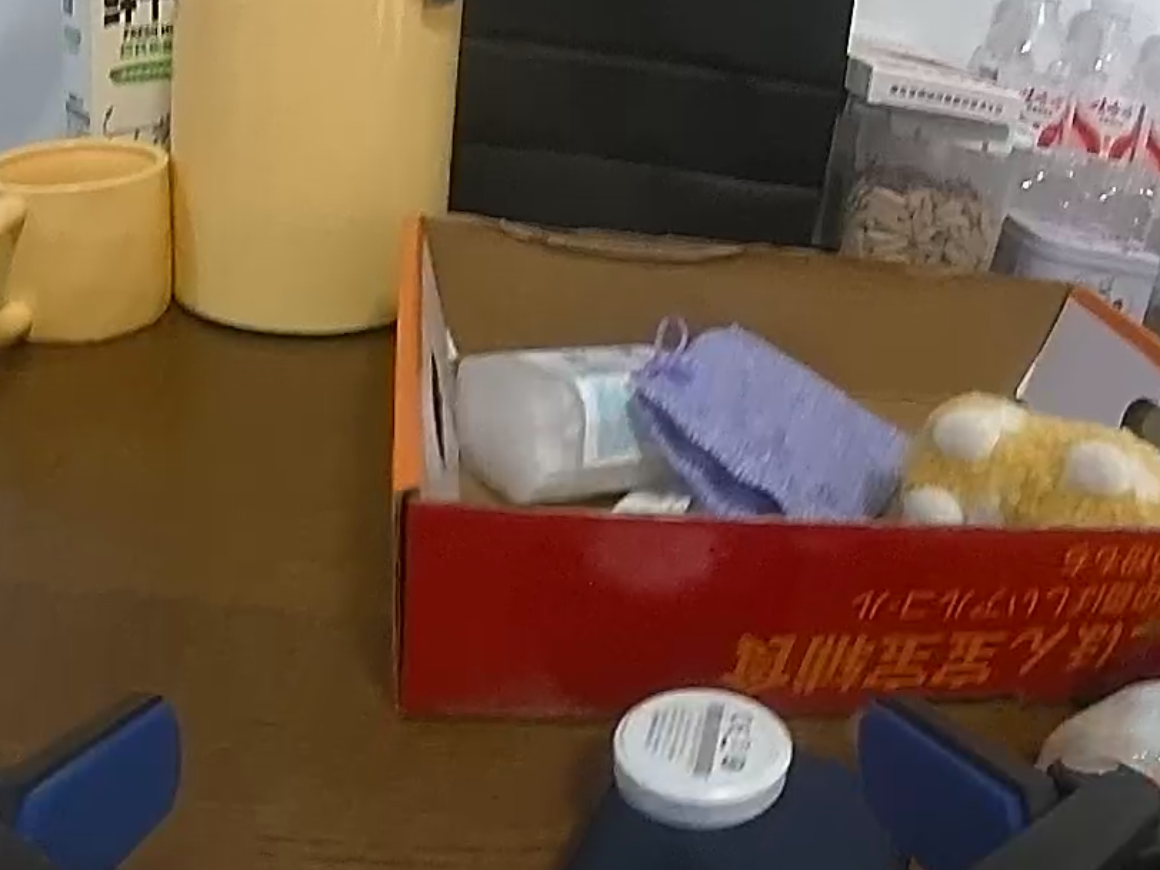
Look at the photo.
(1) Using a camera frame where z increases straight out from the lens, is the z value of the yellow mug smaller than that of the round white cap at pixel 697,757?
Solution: No
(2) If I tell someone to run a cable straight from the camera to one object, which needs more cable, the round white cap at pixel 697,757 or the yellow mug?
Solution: The yellow mug
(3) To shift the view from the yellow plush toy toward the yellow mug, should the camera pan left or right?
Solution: Left
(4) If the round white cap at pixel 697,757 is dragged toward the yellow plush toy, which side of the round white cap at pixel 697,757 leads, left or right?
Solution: Right
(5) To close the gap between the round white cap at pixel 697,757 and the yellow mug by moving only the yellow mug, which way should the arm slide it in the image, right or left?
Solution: Right
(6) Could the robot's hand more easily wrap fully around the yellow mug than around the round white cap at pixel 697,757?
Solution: No
